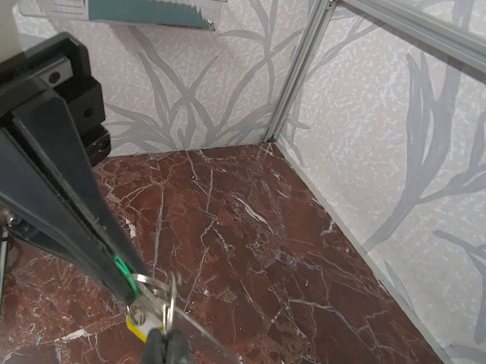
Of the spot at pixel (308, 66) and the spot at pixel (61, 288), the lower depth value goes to the spot at pixel (61, 288).
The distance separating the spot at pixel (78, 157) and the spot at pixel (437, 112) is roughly 659 millimeters.
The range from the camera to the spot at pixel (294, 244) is 699 millimeters.
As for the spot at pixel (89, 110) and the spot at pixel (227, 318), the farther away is the spot at pixel (227, 318).
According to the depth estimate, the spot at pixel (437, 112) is 629 millimeters from the camera.
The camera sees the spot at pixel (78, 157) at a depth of 105 millimeters.
